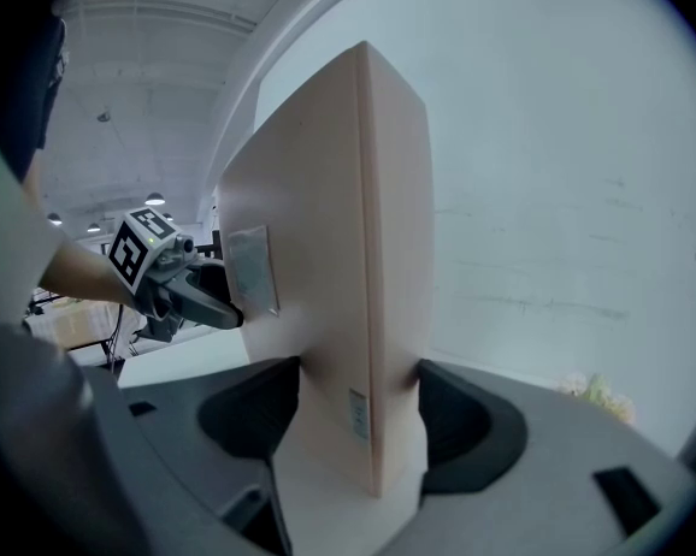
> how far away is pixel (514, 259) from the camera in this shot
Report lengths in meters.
0.228m
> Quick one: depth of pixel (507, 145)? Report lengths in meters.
0.190m
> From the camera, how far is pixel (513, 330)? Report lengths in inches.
9.5in
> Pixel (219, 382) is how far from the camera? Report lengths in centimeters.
5.5cm
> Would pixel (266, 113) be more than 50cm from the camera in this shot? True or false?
true
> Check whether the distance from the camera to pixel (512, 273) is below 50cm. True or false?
true
